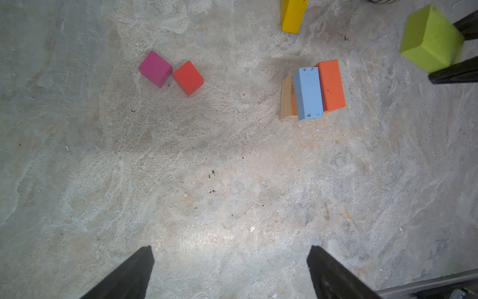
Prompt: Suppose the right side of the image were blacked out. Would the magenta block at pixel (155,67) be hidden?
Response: no

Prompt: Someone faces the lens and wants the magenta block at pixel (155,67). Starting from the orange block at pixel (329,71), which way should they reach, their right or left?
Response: right

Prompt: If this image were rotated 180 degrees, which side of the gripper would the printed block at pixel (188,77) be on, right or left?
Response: right

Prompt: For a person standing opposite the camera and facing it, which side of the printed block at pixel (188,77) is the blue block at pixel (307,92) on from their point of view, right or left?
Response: left

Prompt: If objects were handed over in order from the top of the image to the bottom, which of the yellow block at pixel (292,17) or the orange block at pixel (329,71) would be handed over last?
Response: the orange block

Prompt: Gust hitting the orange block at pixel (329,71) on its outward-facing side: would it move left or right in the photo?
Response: left

